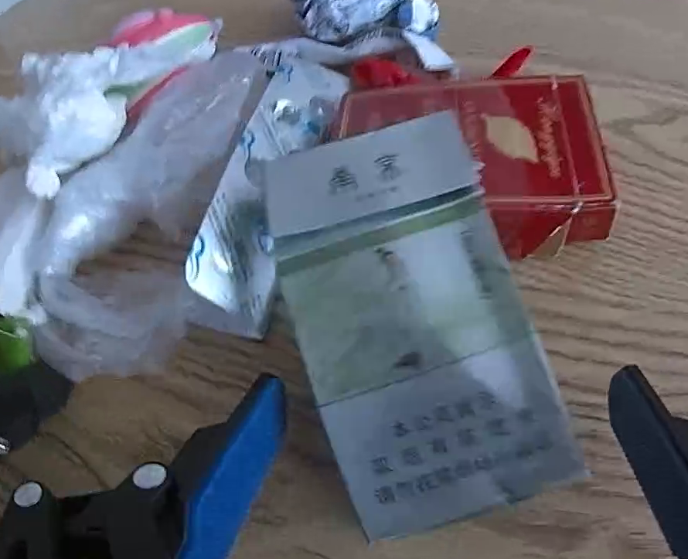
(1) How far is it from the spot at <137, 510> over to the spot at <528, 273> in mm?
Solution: about 125 millimetres
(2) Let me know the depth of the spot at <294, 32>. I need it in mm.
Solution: about 232 millimetres
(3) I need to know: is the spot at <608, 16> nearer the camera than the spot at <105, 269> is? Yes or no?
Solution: no
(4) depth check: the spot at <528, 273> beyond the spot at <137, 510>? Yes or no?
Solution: yes
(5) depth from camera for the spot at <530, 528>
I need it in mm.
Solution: about 105 millimetres
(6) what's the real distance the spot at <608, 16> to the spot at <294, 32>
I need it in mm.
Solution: about 178 millimetres
